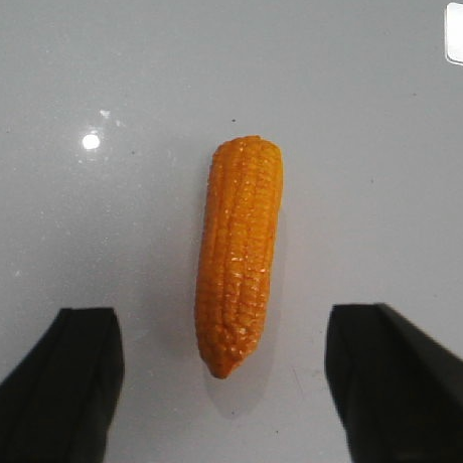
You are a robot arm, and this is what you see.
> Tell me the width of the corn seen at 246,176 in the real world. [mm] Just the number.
37
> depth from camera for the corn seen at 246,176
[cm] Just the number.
27.3
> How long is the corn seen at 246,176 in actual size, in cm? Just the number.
13.4
